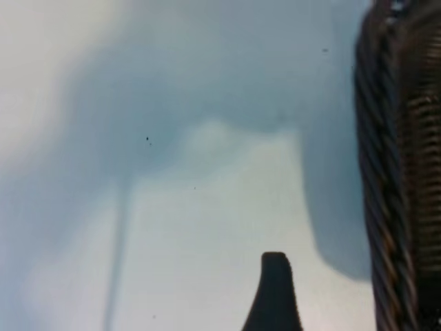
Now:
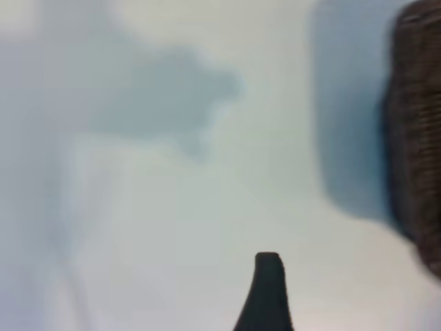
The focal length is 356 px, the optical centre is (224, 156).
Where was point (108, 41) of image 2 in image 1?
out of view
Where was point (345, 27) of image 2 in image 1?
out of view
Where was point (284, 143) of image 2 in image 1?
out of view
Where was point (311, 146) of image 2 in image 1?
out of view
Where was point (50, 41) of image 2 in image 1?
out of view
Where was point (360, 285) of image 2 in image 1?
out of view
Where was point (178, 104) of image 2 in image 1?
out of view
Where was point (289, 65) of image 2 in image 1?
out of view
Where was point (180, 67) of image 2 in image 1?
out of view
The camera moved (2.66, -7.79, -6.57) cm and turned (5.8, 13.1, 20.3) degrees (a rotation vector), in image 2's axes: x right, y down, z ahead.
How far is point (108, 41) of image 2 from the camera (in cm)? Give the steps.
In image 1: out of view, so can't triangulate
Depth ≈ 29.6 cm
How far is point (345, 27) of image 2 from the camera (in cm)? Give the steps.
In image 1: out of view, so can't triangulate
Depth ≈ 29.5 cm
